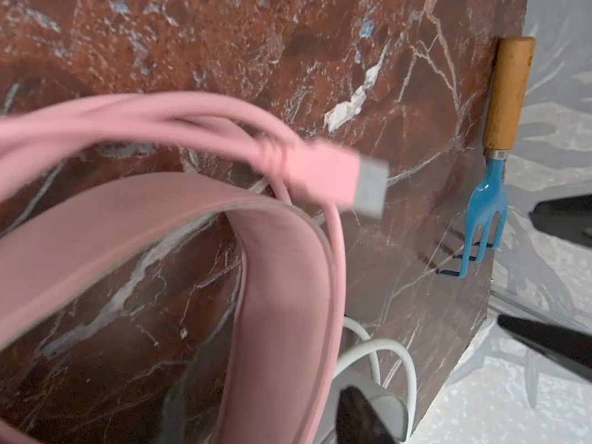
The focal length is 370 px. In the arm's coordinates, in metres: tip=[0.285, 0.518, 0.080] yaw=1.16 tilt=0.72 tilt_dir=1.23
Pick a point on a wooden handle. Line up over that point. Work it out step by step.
Wooden handle: pixel (517, 48)
Spot straight below the gripper: (136, 277)
Error right in the image ≈ 0.292 m
Error up in the image ≈ 0.063 m
Image right, in the arm's axes = (cos(yaw), sin(yaw)) = (cos(1.16), sin(1.16)) = (0.399, 0.917)
Image up, in the arm's axes = (-sin(yaw), cos(yaw)) = (-0.917, 0.399)
Move = error right * image right + error up * image up = 0.292 * (0.399, 0.917) + 0.063 * (-0.917, 0.399) = (0.059, 0.293) m
Target = tip + move = (0.285, 0.518) + (0.059, 0.293) = (0.344, 0.811) m
Distance to move = sqrt(0.059^2 + 0.293^2) = 0.299 m
Lined up before moving (within 0.02 m)? 0.299 >= 0.02, so no
